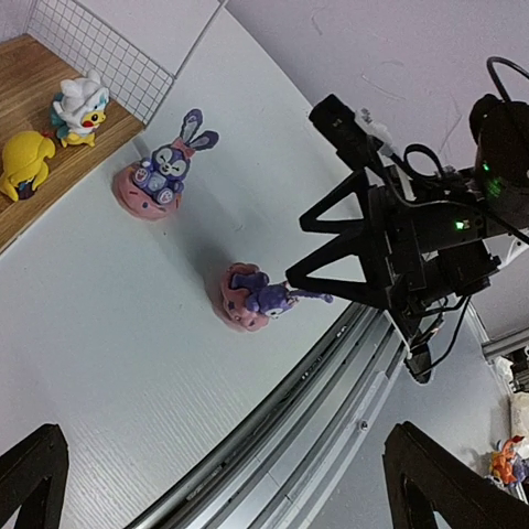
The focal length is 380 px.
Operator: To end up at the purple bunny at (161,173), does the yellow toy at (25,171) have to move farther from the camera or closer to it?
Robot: Farther.
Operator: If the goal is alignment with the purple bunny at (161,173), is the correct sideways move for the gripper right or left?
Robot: Left.
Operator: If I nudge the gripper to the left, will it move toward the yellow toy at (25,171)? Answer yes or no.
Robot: Yes.
